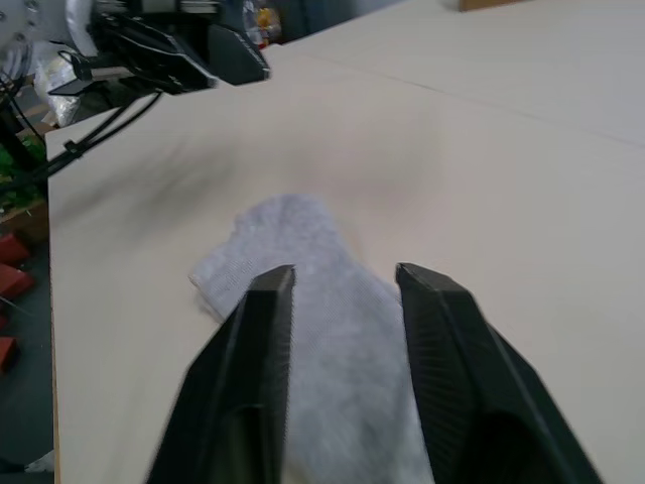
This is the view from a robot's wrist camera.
Operator: Could you tell me how far apart the spot at pixel (215, 264) and the spot at pixel (70, 241) really are in inches? No need to be exact.
Robot: ~7 inches
Operator: Checking: how far is the spot at pixel (435, 289) from my camera right now in inches? No need to be exact.
Robot: ~3 inches
Operator: What's farther from the viewpoint: the spot at pixel (179, 14) or the spot at pixel (185, 195)?
Robot: the spot at pixel (185, 195)
Operator: Measure the spot at pixel (185, 195) to the spot at pixel (237, 229), straight line. Measure in inches. No need to be exact.
Robot: ~5 inches
Operator: The spot at pixel (215, 264) or the spot at pixel (70, 241), which one's closer?
Robot: the spot at pixel (215, 264)
Operator: Distance of the spot at pixel (237, 229) from the lens in inches? No need to be exact.
Robot: ~10 inches
